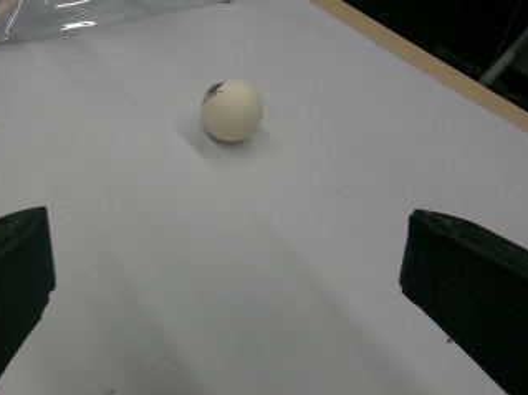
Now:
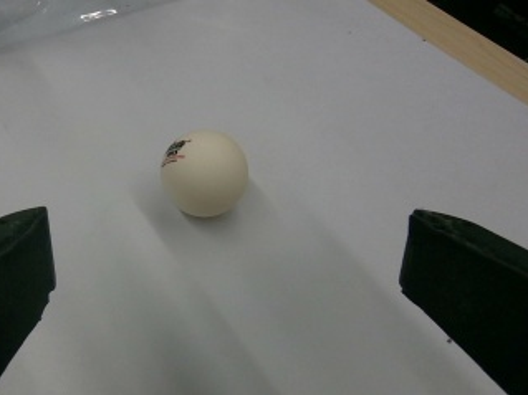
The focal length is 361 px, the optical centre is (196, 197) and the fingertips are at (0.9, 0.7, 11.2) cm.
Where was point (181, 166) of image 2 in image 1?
[219, 99]
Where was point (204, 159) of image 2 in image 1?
[236, 96]
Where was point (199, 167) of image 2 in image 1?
[231, 102]
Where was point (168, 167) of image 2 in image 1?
[209, 102]
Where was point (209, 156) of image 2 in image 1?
[239, 94]
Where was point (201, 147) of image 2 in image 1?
[233, 87]
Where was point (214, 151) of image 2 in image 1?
[242, 91]
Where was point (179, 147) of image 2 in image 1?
[218, 87]
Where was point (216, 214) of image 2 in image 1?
[239, 139]
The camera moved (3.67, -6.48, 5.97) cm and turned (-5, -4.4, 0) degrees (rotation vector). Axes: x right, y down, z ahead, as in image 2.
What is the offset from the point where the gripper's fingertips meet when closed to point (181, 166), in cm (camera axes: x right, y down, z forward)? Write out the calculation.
Match in image 1: (219, 99)
Lens distortion: small
Without the rotation = (219, 99) rotated by (5, 4.4, 0) degrees = (248, 63)
Parallax in y = 63 - 166 = -103 px
Pixels from centre = 63 - 197 = -134 px
Depth = (focal length * move down - pixels from centre * move ahead) / parallax = (361 * (-6.48) - (-134) * 5.97) / (-103) = (-2339.28 - (-799.98)) / (-103) = -1539.3 / (-103) = 14.9 cm
Right of the camera = (x - centre x) * depth / focal length = (181 - 196) * 14.9 / 361 = -0.6 cm
Down from the camera = (y - centre y) * depth / focal length = (166 - 197) * 14.9 / 361 = -1.3 cm
From the fingertips = (right, down, depth) - fingertips = (-0.6, -1.3, 14.9) - (0.9, 0.7, 11.2) = (-1.5, -2.0, 3.7) cm
Would the fingertips close on that exact spot? no
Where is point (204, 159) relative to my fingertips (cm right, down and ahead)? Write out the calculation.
Match in image 1: (236, 96)
Lens distortion: small
Without the rotation = (236, 96) rotated by (5, 4.4, 0) degrees = (266, 60)
Parallax in y = 60 - 159 = -99 px
Pixels from centre = 60 - 197 = -137 px
Depth = (focal length * move down - pixels from centre * move ahead) / parallax = (361 * (-6.48) - (-137) * 5.97) / (-99) = (-2339.28 - (-817.89)) / (-99) = -1521.39 / (-99) = 15.4 cm
Right of the camera = (x - centre x) * depth / focal length = (204 - 196) * 15.4 / 361 = 0.3 cm
Down from the camera = (y - centre y) * depth / focal length = (159 - 197) * 15.4 / 361 = -1.6 cm
From the fingertips = (right, down, depth) - fingertips = (0.3, -1.6, 15.4) - (0.9, 0.7, 11.2) = (-0.6, -2.3, 4.2) cm
Would the fingertips close on that exact spot? no
